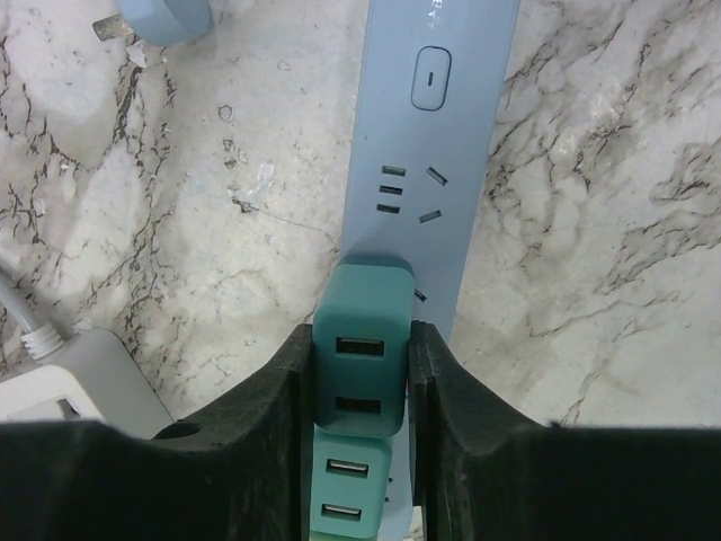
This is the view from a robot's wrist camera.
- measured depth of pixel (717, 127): 17 cm
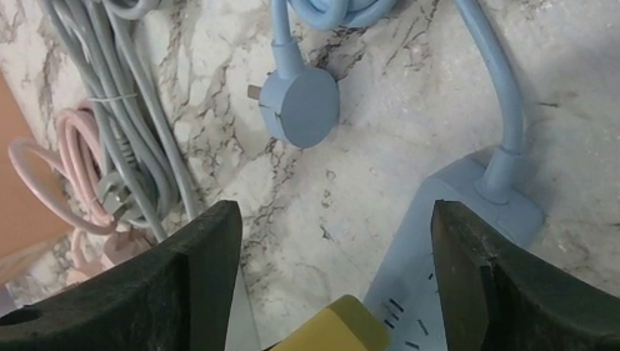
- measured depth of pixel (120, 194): 36 cm
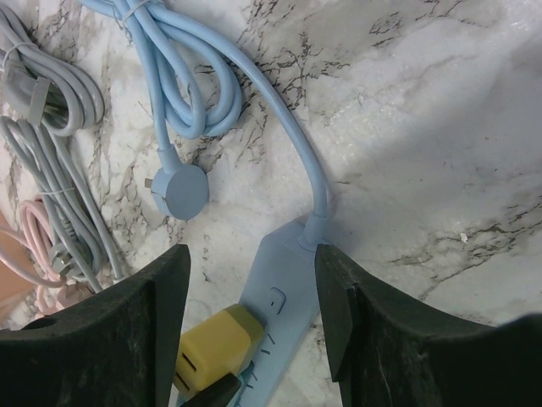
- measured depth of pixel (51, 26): 29 cm
